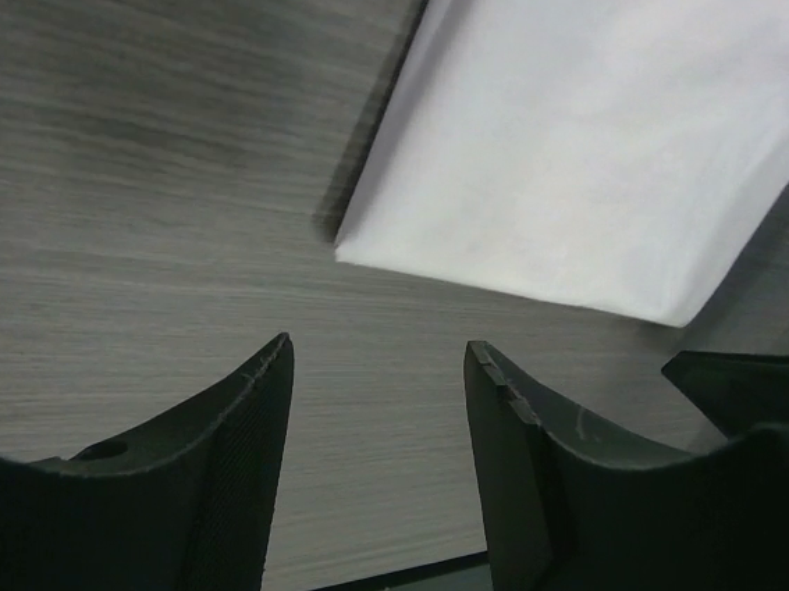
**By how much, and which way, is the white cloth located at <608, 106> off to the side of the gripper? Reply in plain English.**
For the white cloth located at <608, 106>: 9.3 centimetres to the right.

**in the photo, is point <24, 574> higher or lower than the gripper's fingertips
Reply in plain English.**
In the photo, point <24, 574> appears lower than the gripper's fingertips.

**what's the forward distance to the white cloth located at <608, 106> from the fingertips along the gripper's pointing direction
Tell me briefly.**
I'd say 11.6 centimetres.

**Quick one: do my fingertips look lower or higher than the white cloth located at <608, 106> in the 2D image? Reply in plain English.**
The fingertips are lower in the 2D image.

